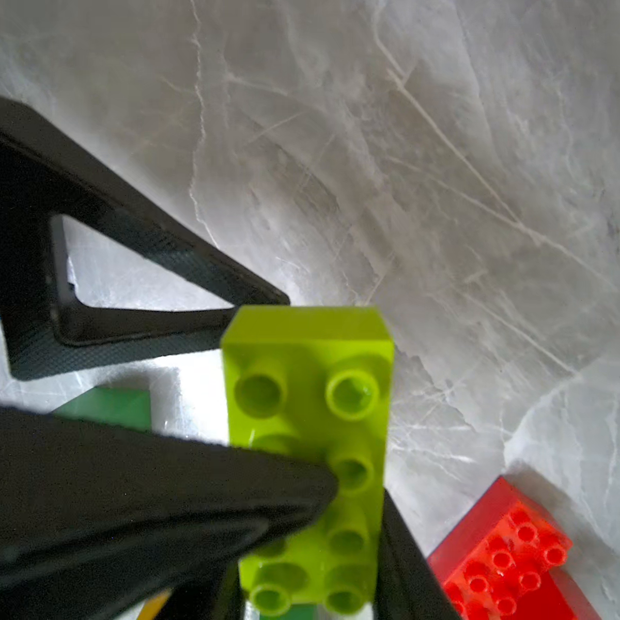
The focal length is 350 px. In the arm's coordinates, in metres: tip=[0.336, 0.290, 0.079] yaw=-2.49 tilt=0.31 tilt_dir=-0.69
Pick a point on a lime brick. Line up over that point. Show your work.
Lime brick: at (308, 350)
Going straight down, the gripper lands at: (309, 507)
Offset right in the image ≈ 0.001 m
Offset up in the image ≈ 0.048 m
Image right, in the arm's axes = (cos(yaw), sin(yaw)) = (cos(-2.49), sin(-2.49)) = (-0.795, -0.606)
Image up, in the arm's axes = (-sin(yaw), cos(yaw)) = (0.606, -0.795)
Move = offset right × image right + offset up × image up = 0.001 × (-0.795, -0.606) + 0.048 × (0.606, -0.795) = (0.028, -0.039) m
Goal = tip + move = (0.336, 0.290) + (0.028, -0.039) = (0.364, 0.251) m
Length of the move = √(0.028² + (-0.039)²) = 0.048 m
Lined up to begin with (within 0.02 m)? 0.048 ≥ 0.02, so no
